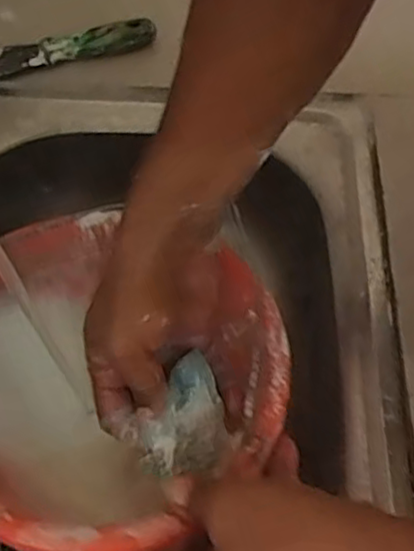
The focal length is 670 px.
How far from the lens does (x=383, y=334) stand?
19.31 inches

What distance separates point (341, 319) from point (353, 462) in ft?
0.346

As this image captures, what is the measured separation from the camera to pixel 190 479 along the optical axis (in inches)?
15.09

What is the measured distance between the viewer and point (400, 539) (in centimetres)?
29.8

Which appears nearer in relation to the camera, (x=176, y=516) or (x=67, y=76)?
(x=176, y=516)

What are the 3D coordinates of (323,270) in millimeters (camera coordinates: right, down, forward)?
(97, -5, 564)

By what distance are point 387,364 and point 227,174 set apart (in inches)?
7.02

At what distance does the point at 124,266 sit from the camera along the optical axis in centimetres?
40.7

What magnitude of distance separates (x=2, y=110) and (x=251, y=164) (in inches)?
11.12

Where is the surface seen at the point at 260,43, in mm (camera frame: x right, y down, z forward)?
(30, -131, 371)

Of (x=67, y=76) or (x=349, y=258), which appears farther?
(x=67, y=76)

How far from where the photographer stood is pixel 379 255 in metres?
0.528

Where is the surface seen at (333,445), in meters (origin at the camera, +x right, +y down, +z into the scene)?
(0.097, 0.130, 0.531)

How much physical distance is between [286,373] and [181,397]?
0.070m

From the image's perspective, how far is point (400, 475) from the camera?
439 millimetres

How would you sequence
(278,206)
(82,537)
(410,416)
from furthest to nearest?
(278,206), (410,416), (82,537)

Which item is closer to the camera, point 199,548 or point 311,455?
point 199,548

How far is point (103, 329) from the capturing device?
41.1 cm

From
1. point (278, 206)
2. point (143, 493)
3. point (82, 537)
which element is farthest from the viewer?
point (278, 206)

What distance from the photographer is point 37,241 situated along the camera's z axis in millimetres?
505

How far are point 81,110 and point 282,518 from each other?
0.412 m

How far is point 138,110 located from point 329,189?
0.611ft

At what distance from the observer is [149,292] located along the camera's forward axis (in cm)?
41.5
